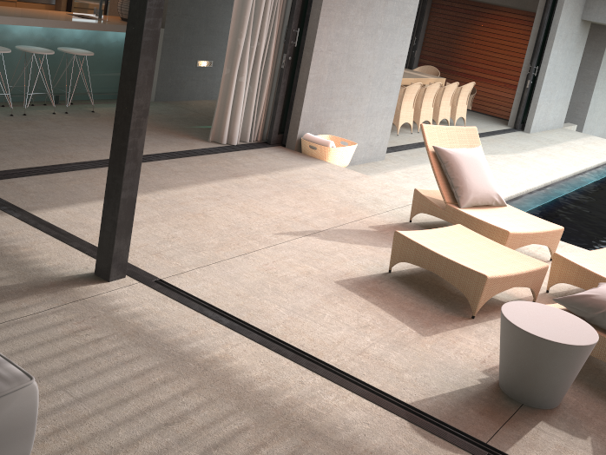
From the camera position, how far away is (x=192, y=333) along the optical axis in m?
3.85

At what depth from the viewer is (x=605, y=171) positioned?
41.2 ft

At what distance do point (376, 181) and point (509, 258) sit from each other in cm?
266

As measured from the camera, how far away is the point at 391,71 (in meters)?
9.50

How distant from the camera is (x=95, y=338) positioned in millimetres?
3617

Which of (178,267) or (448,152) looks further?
(448,152)

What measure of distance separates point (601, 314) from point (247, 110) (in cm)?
471

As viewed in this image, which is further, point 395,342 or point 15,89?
point 15,89

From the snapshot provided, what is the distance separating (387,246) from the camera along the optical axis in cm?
578

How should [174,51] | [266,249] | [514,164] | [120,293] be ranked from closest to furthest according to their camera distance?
[120,293] < [266,249] < [174,51] < [514,164]

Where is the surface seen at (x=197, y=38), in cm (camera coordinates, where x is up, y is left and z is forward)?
(239, 134, 958)

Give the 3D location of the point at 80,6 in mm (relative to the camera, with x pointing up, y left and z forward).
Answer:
(3056, 3085, 10403)

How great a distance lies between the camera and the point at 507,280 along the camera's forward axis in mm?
4809

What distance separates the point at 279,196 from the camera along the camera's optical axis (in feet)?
21.3

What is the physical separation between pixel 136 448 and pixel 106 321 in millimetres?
1008

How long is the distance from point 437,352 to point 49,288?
2.08m

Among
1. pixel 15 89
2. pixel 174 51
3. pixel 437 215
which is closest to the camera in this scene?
pixel 437 215

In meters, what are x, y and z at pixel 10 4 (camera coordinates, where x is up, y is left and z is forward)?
(2.83, 3.72, 9.54)

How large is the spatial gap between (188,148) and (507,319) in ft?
14.3

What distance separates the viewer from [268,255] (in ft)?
16.8

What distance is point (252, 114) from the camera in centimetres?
800

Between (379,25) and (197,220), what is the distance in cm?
444

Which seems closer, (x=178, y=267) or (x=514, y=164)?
(x=178, y=267)
